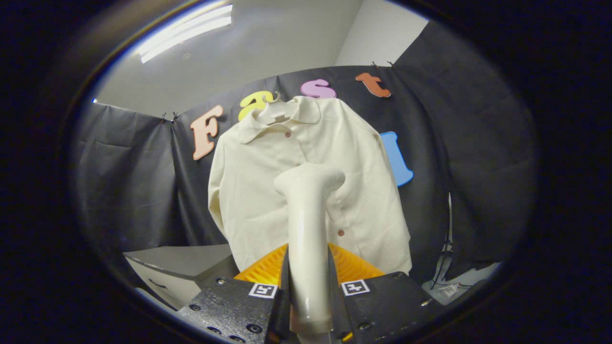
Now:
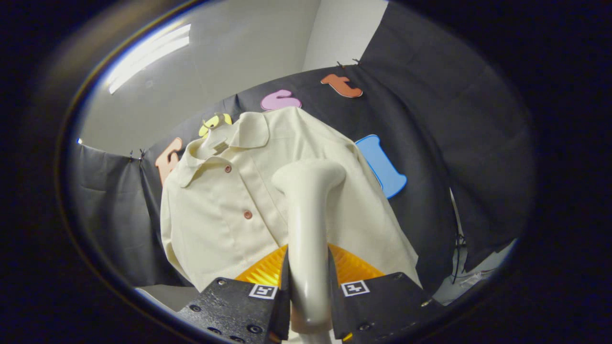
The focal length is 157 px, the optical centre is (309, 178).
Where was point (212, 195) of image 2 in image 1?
[272, 151]
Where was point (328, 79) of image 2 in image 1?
[362, 76]
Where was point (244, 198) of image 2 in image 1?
[299, 156]
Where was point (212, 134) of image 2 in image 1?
[269, 107]
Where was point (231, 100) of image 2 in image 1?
[272, 80]
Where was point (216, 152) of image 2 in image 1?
[275, 121]
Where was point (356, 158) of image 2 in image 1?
[379, 146]
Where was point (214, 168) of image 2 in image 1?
[276, 132]
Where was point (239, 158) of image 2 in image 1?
[297, 128]
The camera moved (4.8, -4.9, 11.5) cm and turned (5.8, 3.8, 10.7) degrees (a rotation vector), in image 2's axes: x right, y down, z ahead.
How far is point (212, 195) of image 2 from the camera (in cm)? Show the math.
In image 1: (272, 151)
Lens distortion: too large to triangulate
Depth by eye ≈ 22.7 cm
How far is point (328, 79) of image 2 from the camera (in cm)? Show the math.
In image 1: (362, 76)
Lens distortion: too large to triangulate
Depth by eye ≈ 78.5 cm
